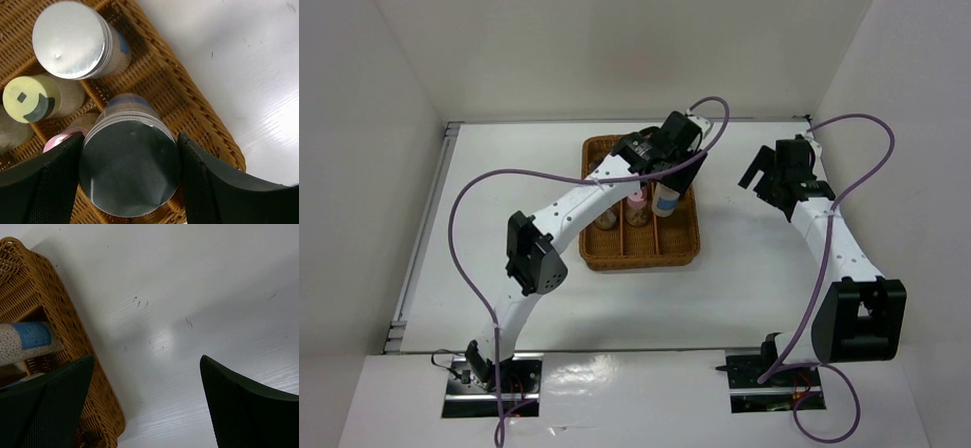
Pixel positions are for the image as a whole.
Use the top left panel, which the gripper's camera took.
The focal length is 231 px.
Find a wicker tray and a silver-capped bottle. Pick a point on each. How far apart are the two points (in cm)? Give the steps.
Wicker tray: pixel (203, 119), depth ≈ 26.9 cm
Silver-capped bottle: pixel (129, 171), depth ≈ 12.4 cm
Gap in the image plane ≈ 8.4 cm
Depth gap = 26.9 - 12.4 = 14.5 cm
Total distance = √(gap in the image plane² + depth gap²) = √(8.4² + 14.5²) = 16.8 cm
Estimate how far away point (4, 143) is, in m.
0.268
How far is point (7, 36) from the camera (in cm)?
32.8
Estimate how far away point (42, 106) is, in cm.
22.6
